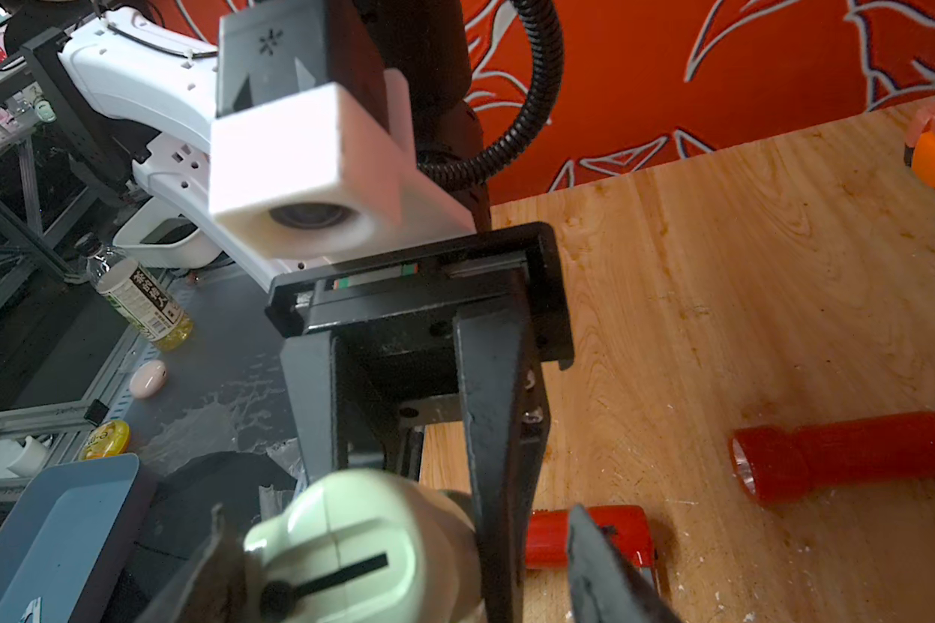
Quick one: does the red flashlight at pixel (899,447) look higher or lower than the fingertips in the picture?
higher

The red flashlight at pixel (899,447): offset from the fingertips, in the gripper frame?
right 0.313 meters; down 0.150 meters; forward 0.176 meters

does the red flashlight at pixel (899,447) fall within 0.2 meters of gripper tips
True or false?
false

